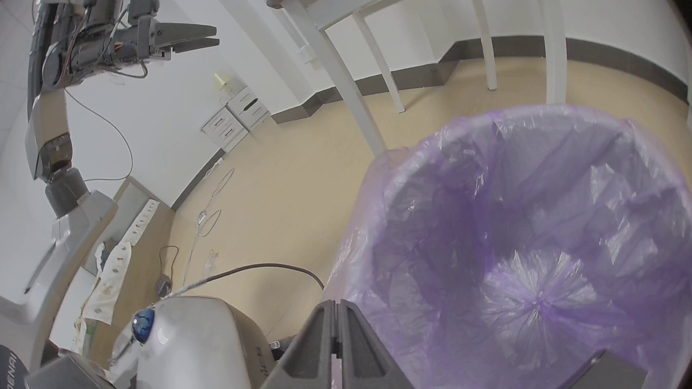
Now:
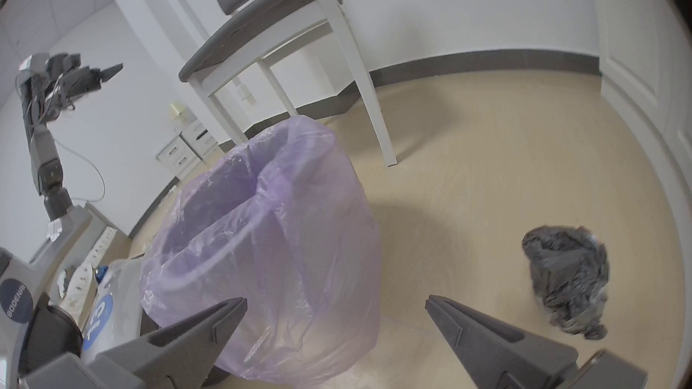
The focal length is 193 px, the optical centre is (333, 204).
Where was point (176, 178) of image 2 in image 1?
[222, 151]
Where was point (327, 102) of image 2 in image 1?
[424, 71]
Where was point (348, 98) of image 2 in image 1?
[444, 68]
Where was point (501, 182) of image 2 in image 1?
out of view
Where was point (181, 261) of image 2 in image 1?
moved
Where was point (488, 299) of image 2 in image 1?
out of view
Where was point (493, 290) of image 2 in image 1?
out of view
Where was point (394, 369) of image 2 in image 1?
out of view
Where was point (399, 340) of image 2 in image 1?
out of view
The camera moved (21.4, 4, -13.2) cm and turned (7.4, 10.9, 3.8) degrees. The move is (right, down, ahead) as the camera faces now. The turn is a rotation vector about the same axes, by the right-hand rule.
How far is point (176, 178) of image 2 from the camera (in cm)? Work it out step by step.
Match in image 1: (222, 151)
Lens distortion: too large to triangulate
Depth by eye ≈ 212.9 cm
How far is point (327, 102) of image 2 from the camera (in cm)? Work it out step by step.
Match in image 1: (424, 71)
Lens distortion: too large to triangulate
Depth by eye ≈ 85.4 cm
